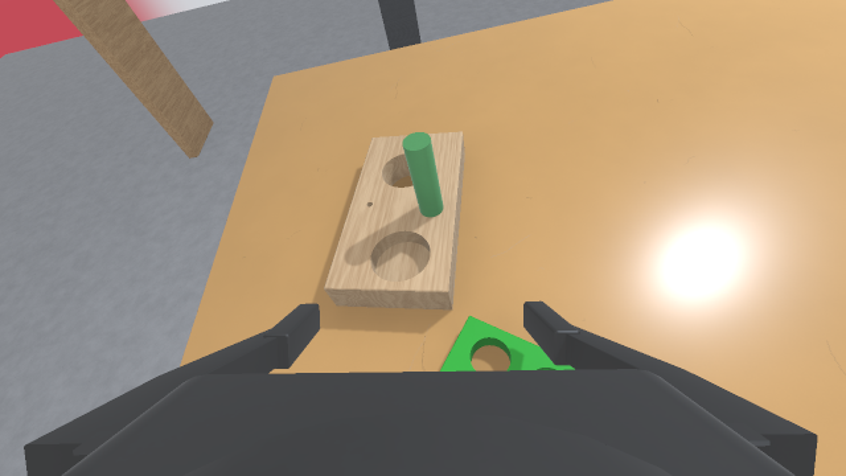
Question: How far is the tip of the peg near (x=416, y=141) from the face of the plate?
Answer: 0.050m.

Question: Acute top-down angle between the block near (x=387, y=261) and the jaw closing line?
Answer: 82 deg.

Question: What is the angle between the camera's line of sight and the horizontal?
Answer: 51 deg.

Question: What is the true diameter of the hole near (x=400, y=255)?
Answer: 0.034m.

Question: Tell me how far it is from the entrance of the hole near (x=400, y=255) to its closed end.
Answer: 0.011m.

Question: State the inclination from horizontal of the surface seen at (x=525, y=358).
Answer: 0 deg.

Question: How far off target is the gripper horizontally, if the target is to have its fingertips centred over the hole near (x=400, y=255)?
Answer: 0.047m.

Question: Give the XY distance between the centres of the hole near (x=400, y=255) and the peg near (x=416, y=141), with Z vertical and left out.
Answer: 0.037m.

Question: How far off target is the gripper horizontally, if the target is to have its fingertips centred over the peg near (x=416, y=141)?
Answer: 0.077m.

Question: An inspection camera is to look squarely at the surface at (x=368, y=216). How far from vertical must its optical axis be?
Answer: 0 deg.

